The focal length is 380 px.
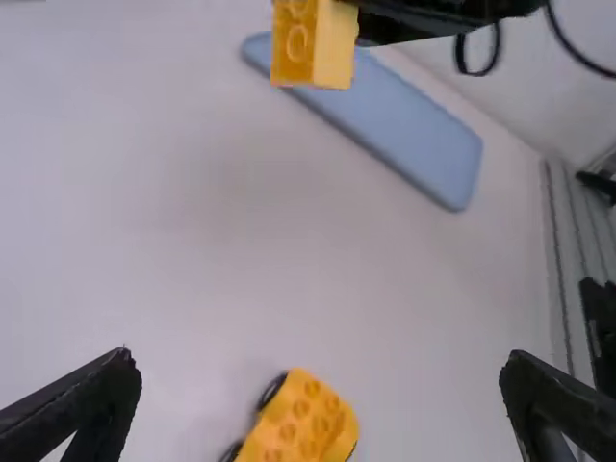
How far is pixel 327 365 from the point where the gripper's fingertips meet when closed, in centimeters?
19.8

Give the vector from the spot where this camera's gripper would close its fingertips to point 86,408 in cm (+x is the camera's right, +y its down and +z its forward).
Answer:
(-4.6, 0.0, -2.1)

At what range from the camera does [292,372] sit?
238mm

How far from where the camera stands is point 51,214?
25.5cm

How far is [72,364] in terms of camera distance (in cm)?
21.0

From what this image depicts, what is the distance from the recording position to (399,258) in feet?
1.30

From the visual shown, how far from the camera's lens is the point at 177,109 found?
377mm

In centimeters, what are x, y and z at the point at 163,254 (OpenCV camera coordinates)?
(-11.2, 1.5, 27.5)

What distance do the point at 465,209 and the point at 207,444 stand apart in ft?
1.43

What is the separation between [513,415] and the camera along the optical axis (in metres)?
0.09

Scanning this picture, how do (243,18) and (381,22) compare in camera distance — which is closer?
(381,22)

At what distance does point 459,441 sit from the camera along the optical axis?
11.59 inches

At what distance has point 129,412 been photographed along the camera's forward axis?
9.1 centimetres

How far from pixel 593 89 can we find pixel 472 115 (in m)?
0.20

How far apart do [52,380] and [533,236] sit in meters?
0.61

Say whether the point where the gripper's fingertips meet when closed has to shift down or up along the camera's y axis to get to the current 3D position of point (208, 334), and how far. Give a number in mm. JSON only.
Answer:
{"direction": "down", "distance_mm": 33}

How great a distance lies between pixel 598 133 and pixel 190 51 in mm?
723

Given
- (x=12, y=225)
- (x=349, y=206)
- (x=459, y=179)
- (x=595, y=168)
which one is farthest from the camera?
(x=595, y=168)

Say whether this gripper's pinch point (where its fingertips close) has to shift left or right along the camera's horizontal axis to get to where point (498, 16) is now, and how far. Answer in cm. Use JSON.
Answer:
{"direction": "right", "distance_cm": 7.8}

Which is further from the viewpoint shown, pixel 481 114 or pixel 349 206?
pixel 481 114

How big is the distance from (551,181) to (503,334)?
42.7 cm

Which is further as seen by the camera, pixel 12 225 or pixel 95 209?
pixel 95 209

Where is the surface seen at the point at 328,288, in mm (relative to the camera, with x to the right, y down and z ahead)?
(11, 46, 327)

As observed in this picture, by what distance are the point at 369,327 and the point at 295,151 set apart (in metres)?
0.21

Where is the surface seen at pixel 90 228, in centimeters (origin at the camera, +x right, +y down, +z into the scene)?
(-15.8, -0.4, 26.2)

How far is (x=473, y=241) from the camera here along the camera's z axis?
48.2 cm

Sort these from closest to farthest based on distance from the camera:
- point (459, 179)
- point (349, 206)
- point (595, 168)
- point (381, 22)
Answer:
point (381, 22) → point (349, 206) → point (459, 179) → point (595, 168)
